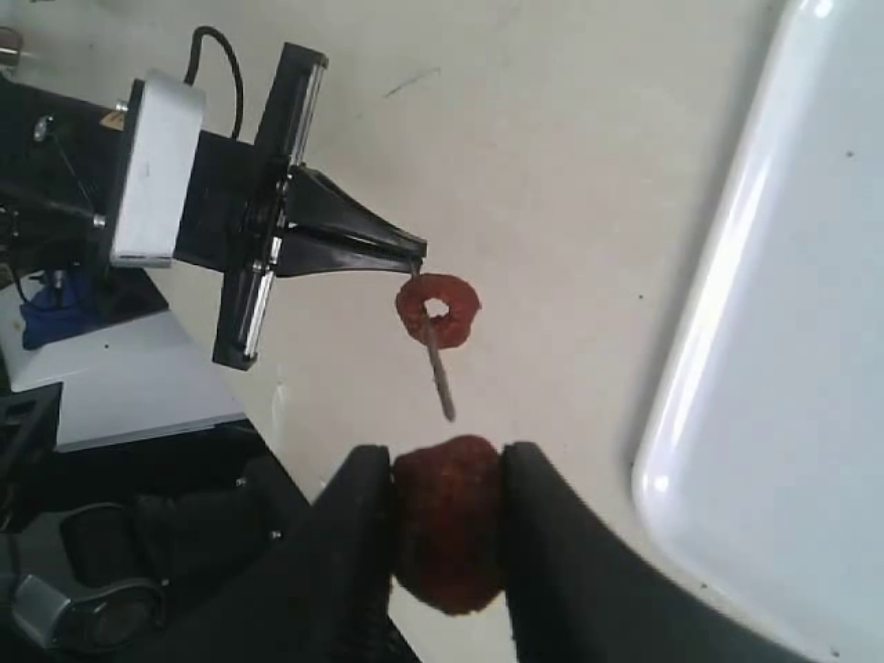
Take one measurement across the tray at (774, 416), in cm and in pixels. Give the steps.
True size ≈ 22.2 cm
Edges: (758, 87), (758, 622)
Apparent size = 622 - 87 = 535 px
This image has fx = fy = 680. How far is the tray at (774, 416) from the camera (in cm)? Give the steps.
Distance from the camera = focal length * true size / apparent size = 680 * 22.2 / 535 = 28.2 cm
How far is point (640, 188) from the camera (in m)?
0.330
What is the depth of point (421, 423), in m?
0.452
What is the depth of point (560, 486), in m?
0.099
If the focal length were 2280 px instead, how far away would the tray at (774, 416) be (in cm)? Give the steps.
Distance from the camera = focal length * true size / apparent size = 2280 * 22.2 / 535 = 94.6 cm
